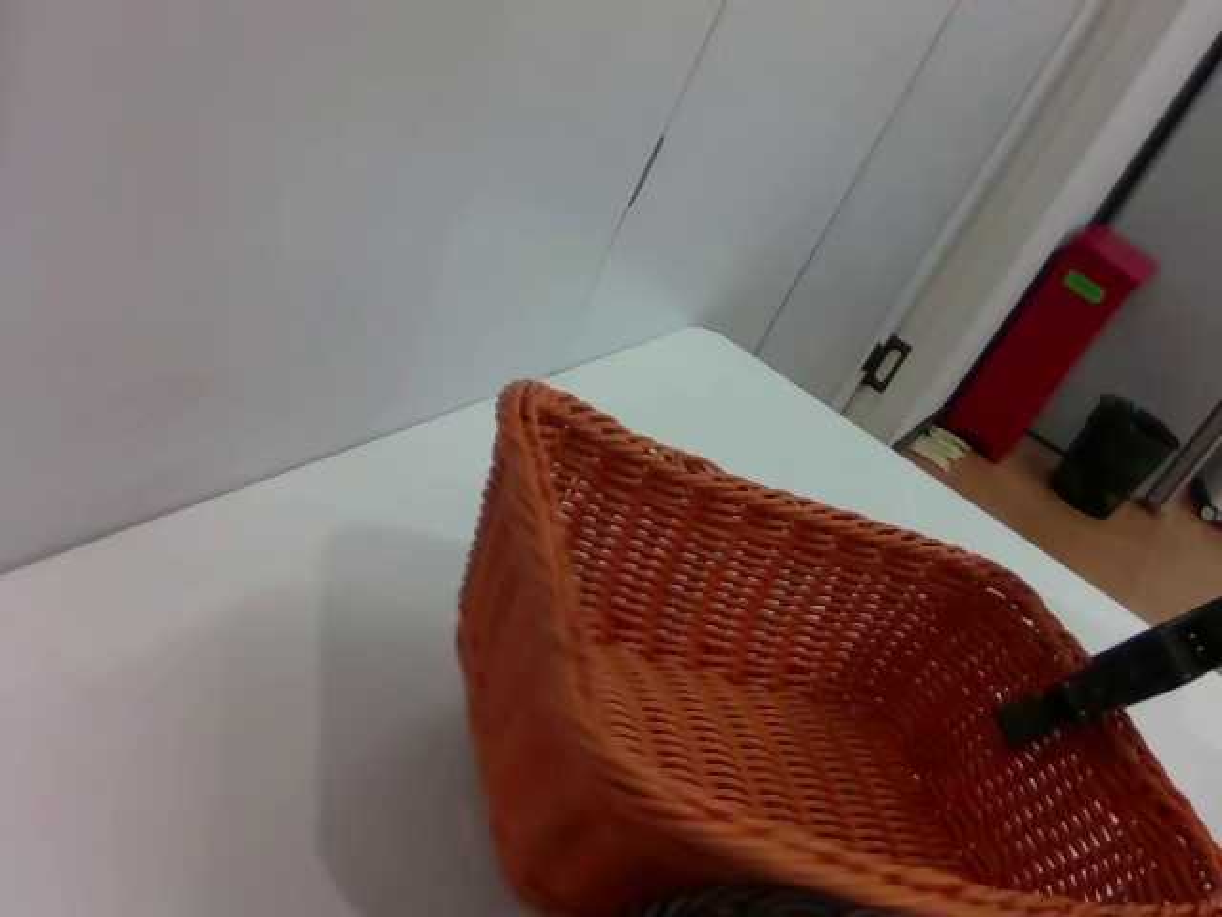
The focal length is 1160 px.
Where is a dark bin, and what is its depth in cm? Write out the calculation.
Location: (1119, 447)
Edges: (1082, 511), (1147, 411)
Apparent span = sqrt((1147 - 1082)^2 + (511 - 411)^2) = 119 px
True span ≈ 31.2 cm
Depth = focal length * true span / apparent span = 1160 * 31.2 / 119 = 304.1 cm
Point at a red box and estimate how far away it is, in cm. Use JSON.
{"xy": [1058, 335], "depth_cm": 298.4}
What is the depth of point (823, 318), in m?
1.289
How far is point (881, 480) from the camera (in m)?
0.811
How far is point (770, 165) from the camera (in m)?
0.841
